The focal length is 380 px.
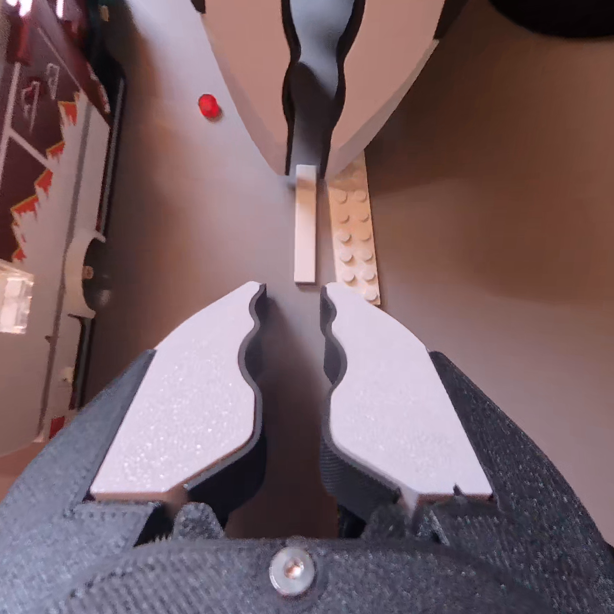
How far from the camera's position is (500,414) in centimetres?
7.9

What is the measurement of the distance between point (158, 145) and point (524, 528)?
0.166 metres

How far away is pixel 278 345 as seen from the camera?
14.5 cm

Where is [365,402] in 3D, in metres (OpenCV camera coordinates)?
(0.012, 0.020, 0.080)

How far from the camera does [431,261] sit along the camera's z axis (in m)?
0.155

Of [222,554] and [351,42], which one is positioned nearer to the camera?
[222,554]

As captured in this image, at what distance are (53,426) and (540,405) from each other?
0.577 feet

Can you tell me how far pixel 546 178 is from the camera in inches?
6.48

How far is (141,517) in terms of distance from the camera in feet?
0.190

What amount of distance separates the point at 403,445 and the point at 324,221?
0.339 feet

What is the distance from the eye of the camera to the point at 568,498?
0.209 ft

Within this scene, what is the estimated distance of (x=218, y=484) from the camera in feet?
0.220

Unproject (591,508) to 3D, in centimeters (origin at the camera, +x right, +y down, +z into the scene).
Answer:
(10.8, 7.7, 14.6)

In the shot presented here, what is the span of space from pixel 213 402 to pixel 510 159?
0.160m

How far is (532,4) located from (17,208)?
211mm

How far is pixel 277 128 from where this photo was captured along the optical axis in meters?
0.126

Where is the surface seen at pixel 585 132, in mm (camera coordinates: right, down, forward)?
(121, -76, 169)

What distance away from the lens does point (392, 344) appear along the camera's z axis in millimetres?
98

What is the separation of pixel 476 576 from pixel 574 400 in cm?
13.2
